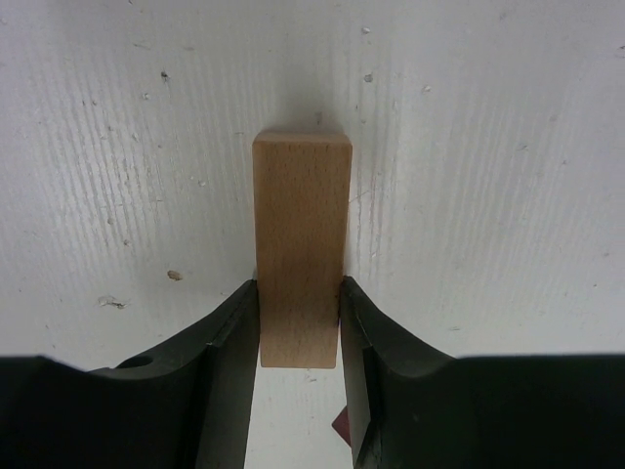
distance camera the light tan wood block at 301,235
12.7 centimetres
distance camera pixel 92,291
14.5 centimetres
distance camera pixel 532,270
16.0 centimetres
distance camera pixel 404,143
13.1 centimetres
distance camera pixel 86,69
11.2 centimetres
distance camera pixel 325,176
11.8 centimetres
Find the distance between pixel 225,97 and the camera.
11.9 centimetres
